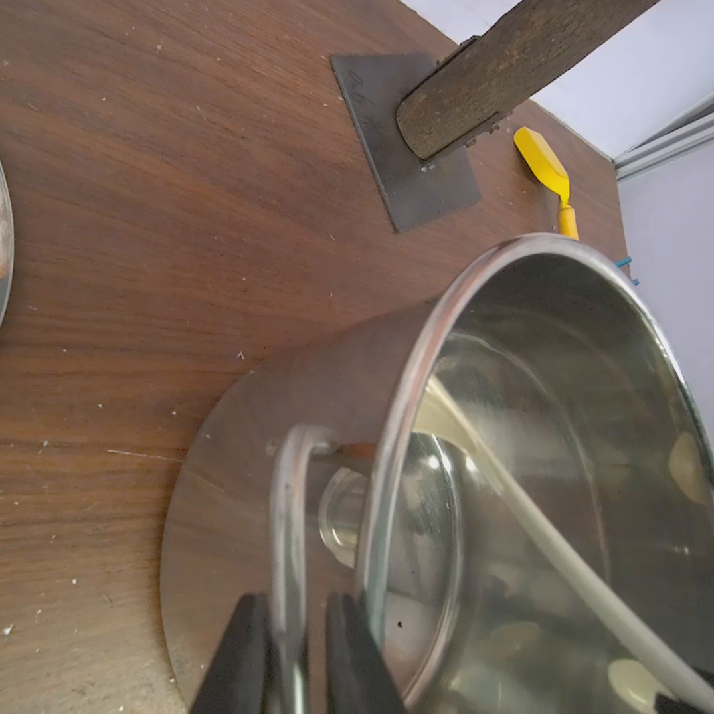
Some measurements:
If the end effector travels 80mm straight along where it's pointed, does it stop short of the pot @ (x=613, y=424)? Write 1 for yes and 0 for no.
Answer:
1
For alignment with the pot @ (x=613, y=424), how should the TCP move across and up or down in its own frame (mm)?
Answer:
179mm right and 65mm down
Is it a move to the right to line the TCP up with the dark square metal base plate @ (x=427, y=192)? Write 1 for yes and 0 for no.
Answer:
1
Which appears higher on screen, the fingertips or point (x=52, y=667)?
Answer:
the fingertips
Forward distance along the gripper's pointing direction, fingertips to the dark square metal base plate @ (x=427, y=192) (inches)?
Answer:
14.5in
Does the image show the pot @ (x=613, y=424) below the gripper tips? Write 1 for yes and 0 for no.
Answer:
0
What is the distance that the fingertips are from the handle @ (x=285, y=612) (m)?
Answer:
0.007m
